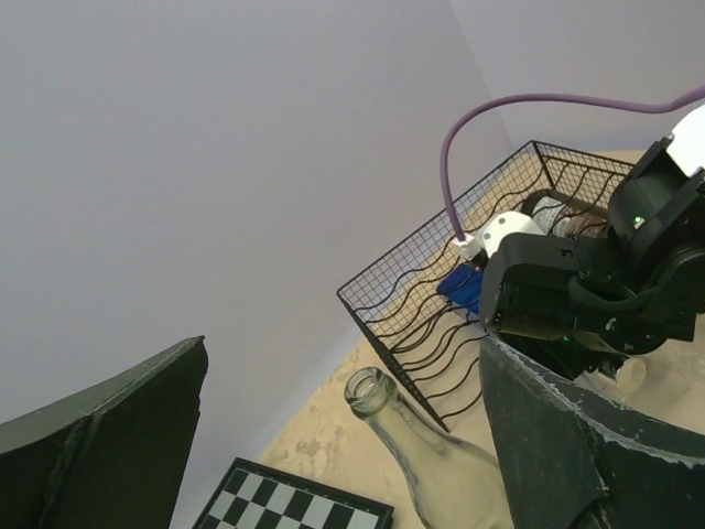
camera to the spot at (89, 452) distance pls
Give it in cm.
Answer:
8.5 cm
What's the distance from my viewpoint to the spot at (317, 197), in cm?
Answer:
77.7 cm
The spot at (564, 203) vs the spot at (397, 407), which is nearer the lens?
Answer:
the spot at (397, 407)
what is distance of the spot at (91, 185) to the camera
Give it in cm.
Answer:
60.4 cm
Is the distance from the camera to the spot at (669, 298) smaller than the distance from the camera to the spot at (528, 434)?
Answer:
no
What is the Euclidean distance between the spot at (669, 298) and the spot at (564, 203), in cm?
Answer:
41.6 cm
